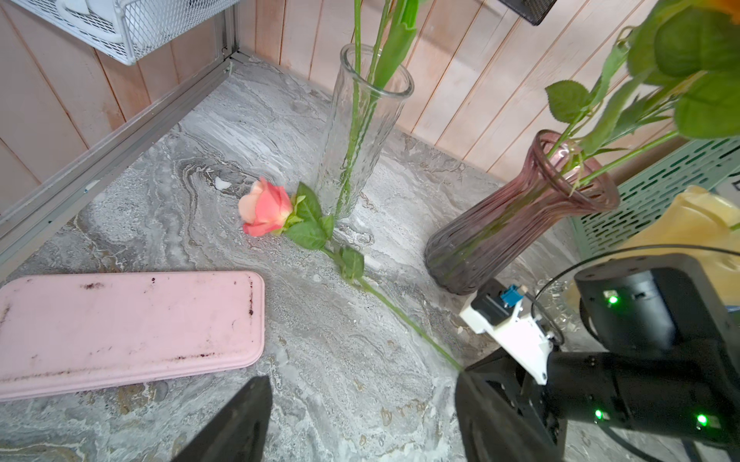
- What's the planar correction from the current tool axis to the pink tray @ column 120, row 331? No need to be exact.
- left: 21 cm, down: 8 cm
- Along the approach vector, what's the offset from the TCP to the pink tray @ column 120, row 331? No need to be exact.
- 10 cm
